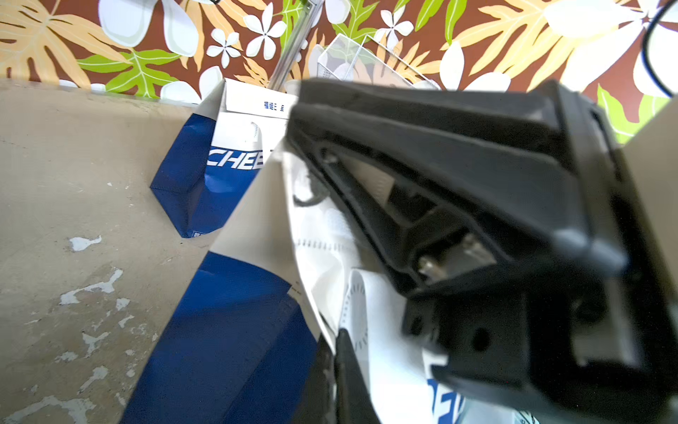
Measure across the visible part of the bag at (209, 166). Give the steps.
Physical size ≈ 26.7 cm
Edge pixels: (172, 222), (262, 87)
Size in the image = √((262 - 172)² + (222 - 87)²) = 162 px
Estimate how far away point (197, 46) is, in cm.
59.8
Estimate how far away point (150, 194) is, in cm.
42.4
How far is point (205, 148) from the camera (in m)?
0.365
